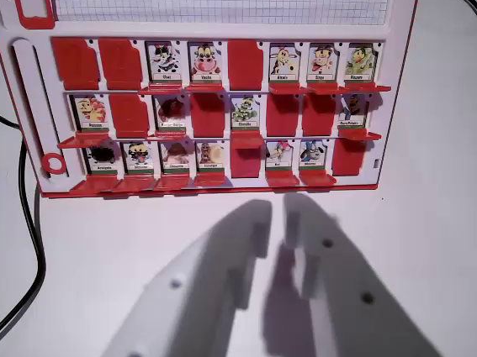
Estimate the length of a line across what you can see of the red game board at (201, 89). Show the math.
Actual size ≈ 30.6 cm
Opposite edges: (10, 89), (397, 89)
Size in the image = 397 - 10 = 387 px
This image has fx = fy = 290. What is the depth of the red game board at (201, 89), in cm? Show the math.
Distance = focal length × actual size / size in the image = 290 × 30.6 / 387 = 22.9 cm
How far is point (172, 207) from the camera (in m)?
0.272
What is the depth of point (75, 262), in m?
0.245
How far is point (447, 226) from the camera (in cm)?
28.0
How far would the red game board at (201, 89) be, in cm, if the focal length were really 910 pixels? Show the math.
Distance = focal length × actual size / size in the image = 910 × 30.6 / 387 = 72.0 cm
